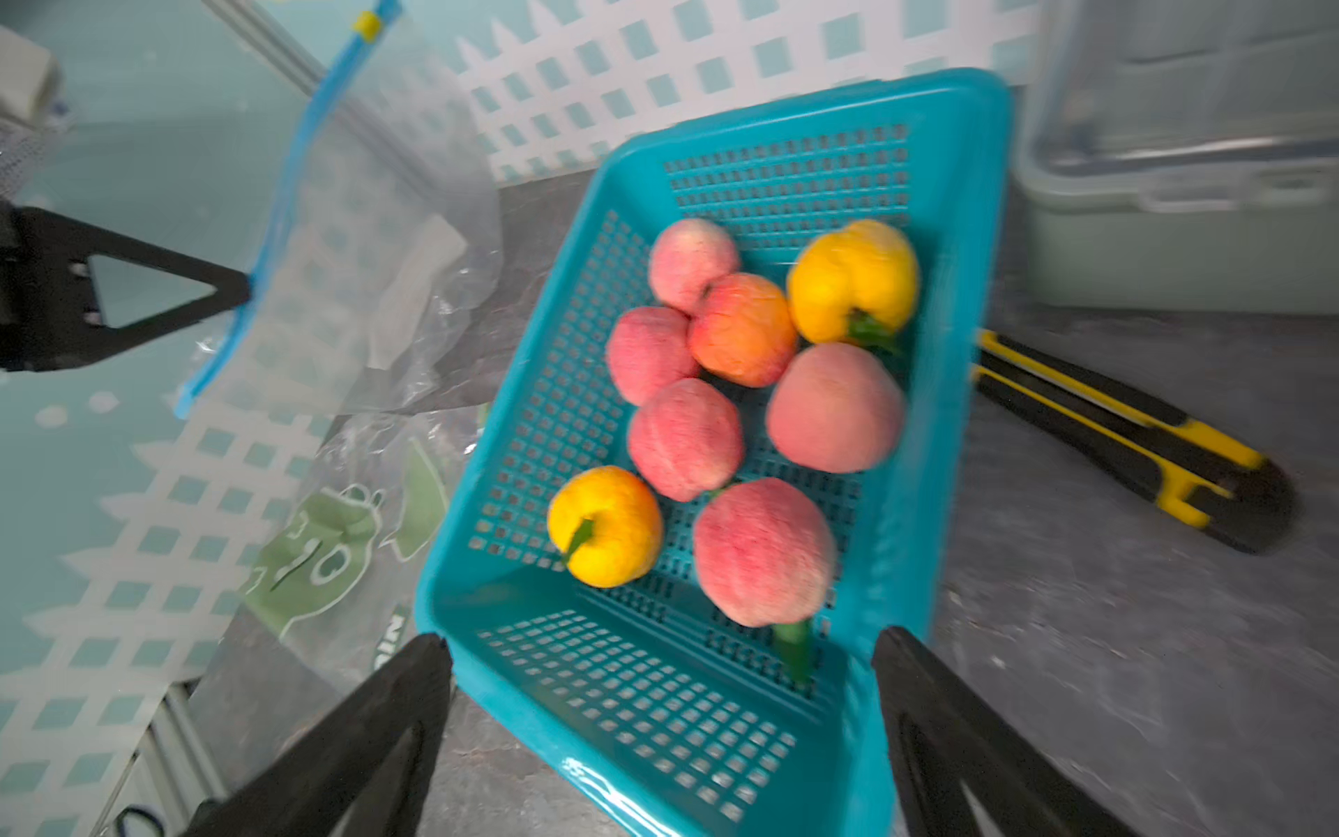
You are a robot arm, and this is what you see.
Prompt: Tell me the x, y and z of the large peach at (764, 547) as seen from the camera, in millimetres, with x right, y down, z forward.
Response: (52, 65, 231)

